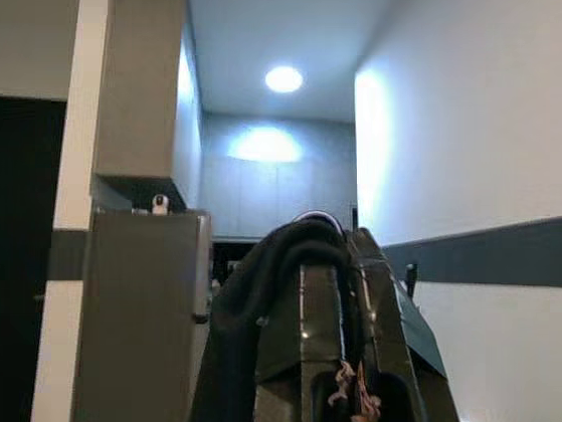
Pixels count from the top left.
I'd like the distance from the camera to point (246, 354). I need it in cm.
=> about 8.5 cm
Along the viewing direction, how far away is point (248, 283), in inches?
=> about 3.5 in
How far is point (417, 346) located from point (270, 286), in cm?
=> about 3.0 cm
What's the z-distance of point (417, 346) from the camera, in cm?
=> about 7.4 cm
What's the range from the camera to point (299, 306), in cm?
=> about 7.8 cm
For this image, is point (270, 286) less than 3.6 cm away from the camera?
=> nope
